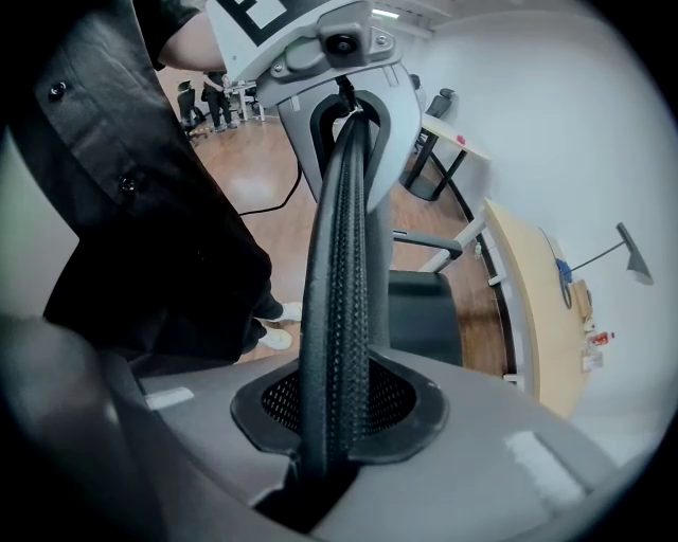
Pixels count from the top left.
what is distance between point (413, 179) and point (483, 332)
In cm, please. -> 185.9
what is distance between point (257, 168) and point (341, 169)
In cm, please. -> 214.6
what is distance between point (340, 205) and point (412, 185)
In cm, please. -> 214.9
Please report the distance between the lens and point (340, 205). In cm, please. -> 7.8
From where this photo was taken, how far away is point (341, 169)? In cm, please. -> 8.7
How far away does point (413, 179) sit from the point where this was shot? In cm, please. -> 175.9
